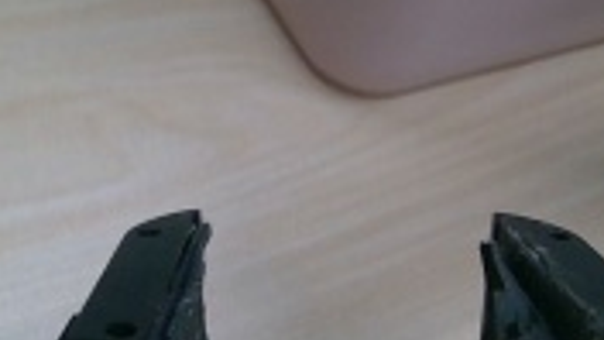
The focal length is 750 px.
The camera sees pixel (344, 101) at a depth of 0.207 metres.
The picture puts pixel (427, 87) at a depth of 0.217 metres.
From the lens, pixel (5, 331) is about 0.148 metres away.
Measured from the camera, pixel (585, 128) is 0.220 metres away.
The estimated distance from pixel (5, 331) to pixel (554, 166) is 0.147 metres.
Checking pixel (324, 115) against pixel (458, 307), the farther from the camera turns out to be pixel (324, 115).
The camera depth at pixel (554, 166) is 0.208 metres.
